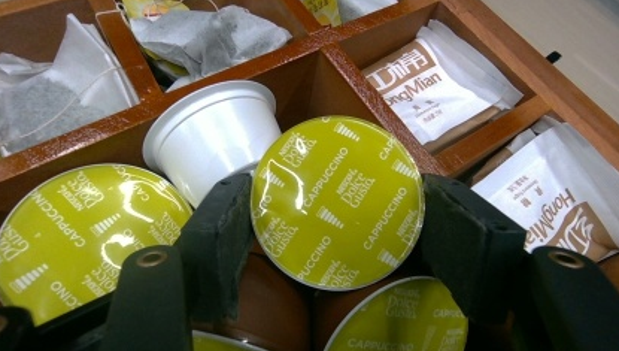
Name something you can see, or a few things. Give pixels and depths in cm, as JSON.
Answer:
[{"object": "white capsule", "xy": [215, 133], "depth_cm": 10.3}, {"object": "green-lidded cappuccino capsule", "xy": [337, 200], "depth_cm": 8.3}]

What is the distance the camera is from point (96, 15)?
115mm

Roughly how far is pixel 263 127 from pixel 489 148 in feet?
0.262

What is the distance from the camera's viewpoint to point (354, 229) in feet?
0.268

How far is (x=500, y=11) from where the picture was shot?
0.220 m

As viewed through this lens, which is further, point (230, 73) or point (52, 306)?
point (230, 73)

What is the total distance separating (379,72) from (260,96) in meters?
0.056

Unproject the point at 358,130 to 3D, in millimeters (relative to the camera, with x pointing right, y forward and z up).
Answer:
(13, 86, 12)

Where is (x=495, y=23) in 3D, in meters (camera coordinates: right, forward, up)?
(0.082, 0.143, 0.067)

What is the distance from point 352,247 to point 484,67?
0.336 ft

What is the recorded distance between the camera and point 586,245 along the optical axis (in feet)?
0.374

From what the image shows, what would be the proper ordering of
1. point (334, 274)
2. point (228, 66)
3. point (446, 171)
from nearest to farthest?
point (334, 274), point (446, 171), point (228, 66)

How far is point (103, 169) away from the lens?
0.335 feet

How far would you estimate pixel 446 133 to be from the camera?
0.127 metres

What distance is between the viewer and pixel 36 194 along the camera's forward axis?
0.092m

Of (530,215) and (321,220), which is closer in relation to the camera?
(321,220)

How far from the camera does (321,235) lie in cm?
8.2

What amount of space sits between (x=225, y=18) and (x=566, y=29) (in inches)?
9.10
